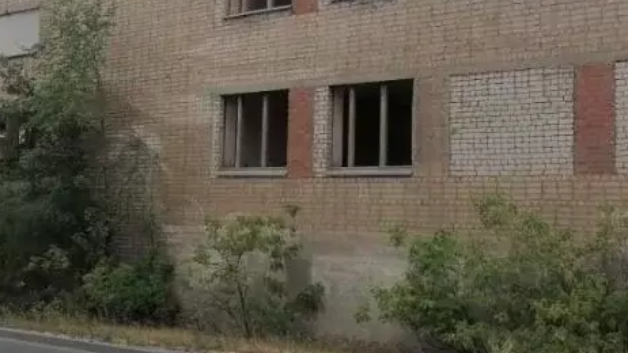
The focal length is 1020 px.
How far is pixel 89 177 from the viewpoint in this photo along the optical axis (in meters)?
20.7

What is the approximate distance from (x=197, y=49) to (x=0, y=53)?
5.32 metres

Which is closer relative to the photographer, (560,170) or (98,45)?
(560,170)

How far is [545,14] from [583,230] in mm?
3213

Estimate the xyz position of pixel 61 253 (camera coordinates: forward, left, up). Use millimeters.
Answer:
(19738, 4973, -1527)

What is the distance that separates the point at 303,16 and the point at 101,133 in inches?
213

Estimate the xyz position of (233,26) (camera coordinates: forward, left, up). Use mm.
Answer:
(19258, 1542, 2865)

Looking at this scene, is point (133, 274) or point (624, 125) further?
point (133, 274)

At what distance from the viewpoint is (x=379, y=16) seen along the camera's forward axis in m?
17.2

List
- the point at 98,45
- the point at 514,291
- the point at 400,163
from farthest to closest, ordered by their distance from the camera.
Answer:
1. the point at 98,45
2. the point at 400,163
3. the point at 514,291

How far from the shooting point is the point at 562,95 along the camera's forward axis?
15109 millimetres

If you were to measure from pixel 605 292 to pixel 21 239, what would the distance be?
1148 cm

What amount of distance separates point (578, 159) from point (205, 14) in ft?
26.5

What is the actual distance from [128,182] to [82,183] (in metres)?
0.94

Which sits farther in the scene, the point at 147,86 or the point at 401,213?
the point at 147,86

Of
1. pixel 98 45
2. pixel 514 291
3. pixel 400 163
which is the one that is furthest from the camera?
pixel 98 45

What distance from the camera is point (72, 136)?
2026cm

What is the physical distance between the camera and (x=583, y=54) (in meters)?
15.0

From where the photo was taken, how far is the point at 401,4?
665 inches

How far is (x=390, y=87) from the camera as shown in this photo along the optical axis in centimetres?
1721

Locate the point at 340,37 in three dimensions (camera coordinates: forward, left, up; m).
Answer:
(17.63, -0.45, 2.41)

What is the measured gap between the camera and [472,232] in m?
15.7

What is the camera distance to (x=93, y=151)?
2100 cm
